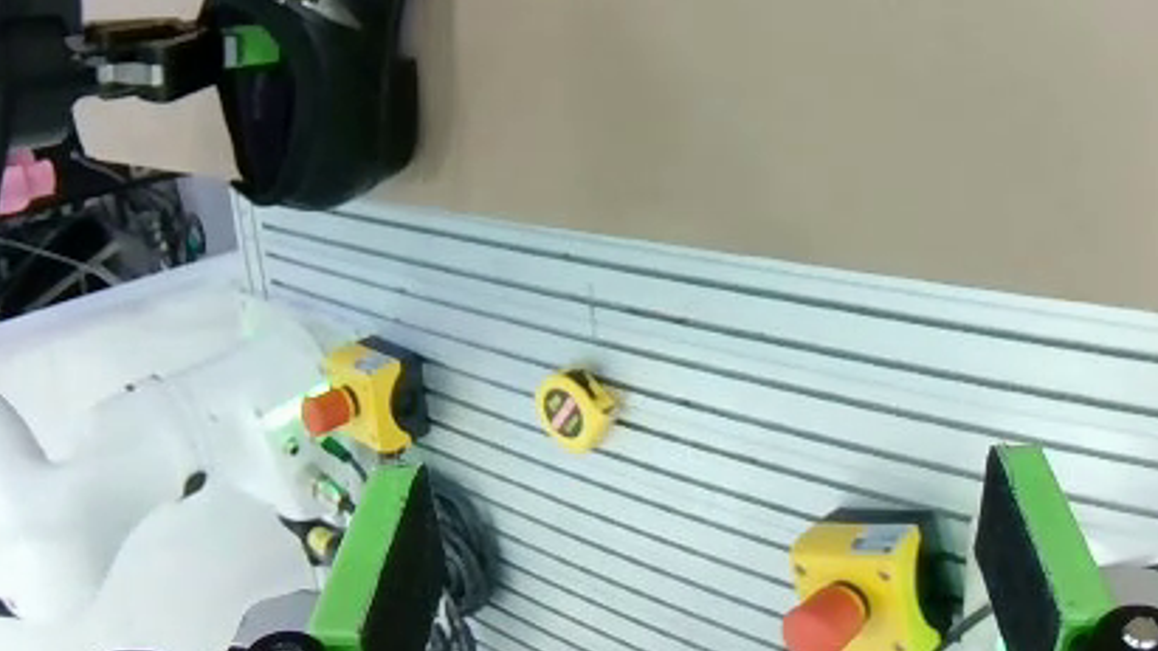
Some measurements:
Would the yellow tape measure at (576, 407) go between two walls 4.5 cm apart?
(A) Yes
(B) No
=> (B) No
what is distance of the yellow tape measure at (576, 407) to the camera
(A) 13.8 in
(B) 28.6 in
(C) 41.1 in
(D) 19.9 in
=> (B) 28.6 in
